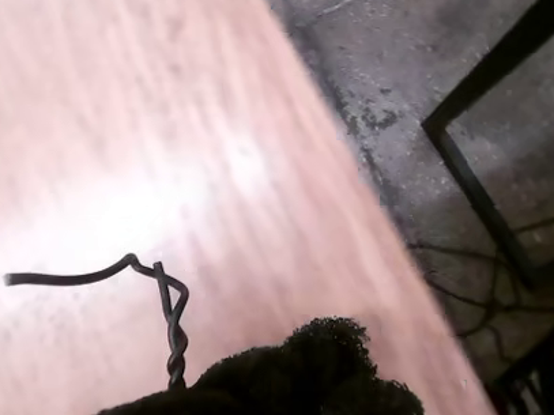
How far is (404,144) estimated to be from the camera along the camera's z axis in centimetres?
56.2

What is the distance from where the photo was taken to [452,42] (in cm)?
55.6

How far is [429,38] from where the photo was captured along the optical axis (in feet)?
1.83

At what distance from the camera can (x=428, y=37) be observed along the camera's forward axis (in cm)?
55.7

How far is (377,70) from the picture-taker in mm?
560

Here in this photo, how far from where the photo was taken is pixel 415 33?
1.829 ft
